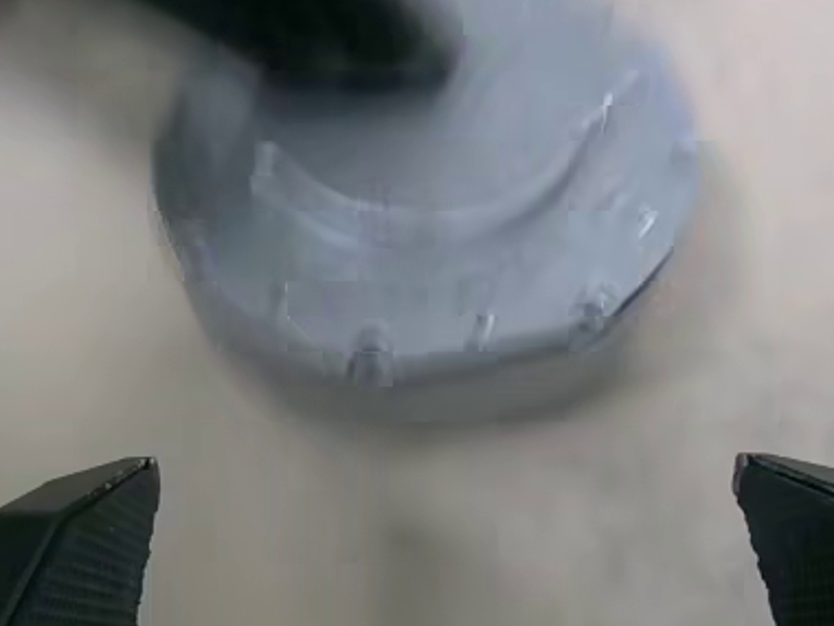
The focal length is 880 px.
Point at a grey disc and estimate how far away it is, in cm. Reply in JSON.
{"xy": [413, 255], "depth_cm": 14.2}
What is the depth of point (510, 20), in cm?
15.6
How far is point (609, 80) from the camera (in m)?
0.151
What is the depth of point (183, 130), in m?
0.153
